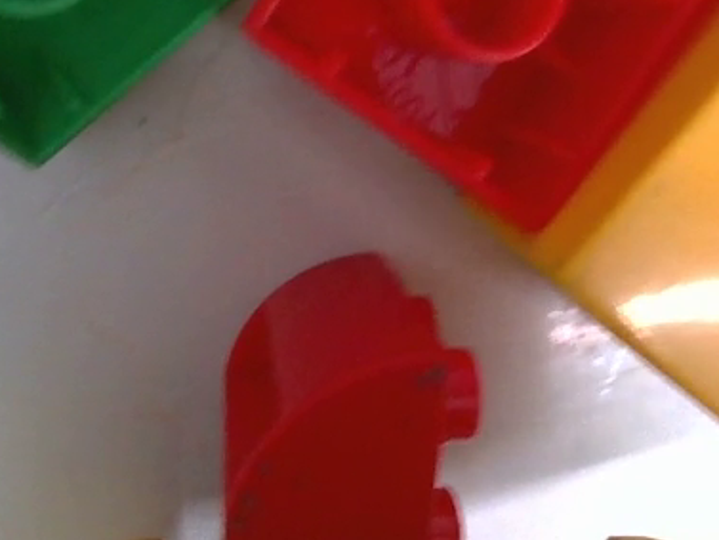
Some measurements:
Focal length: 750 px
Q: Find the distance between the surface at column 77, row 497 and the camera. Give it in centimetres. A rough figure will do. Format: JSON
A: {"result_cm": 10}
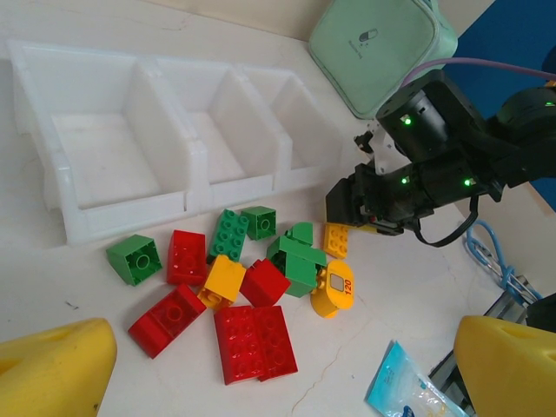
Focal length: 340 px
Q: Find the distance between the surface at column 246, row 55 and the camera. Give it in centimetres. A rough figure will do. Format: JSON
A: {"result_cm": 64}
